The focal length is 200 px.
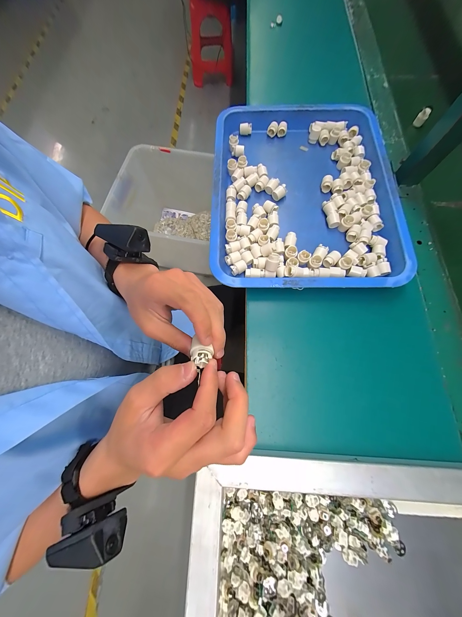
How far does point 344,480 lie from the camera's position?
0.258 metres

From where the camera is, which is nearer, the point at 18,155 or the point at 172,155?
the point at 18,155

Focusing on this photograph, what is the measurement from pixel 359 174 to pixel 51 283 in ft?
1.768

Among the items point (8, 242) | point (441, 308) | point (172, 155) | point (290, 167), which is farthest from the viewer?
point (172, 155)

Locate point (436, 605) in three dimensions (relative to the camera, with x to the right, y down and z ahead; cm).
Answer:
(24.3, 35.1, 23.9)

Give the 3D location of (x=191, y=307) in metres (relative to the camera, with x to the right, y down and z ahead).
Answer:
(-0.032, -0.001, 0.165)

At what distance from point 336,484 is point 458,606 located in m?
0.182

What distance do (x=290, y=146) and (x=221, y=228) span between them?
29.7 cm

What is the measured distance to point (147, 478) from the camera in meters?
0.861

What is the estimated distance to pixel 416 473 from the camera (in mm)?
257

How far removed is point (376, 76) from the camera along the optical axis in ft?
1.735

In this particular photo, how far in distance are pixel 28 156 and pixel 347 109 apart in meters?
0.593

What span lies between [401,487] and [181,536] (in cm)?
85.0

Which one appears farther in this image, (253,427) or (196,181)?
(196,181)

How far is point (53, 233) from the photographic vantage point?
200 mm

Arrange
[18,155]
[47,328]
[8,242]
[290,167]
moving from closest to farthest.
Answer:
[8,242] → [47,328] → [18,155] → [290,167]

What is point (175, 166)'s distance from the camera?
44.47 inches

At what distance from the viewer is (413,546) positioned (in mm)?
256

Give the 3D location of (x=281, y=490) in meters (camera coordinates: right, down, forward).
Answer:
(0.064, 0.232, 0.258)

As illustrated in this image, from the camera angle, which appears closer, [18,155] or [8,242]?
[8,242]

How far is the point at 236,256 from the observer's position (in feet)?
1.194

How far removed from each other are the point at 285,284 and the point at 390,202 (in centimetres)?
26.5

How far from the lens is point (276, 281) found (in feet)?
1.079
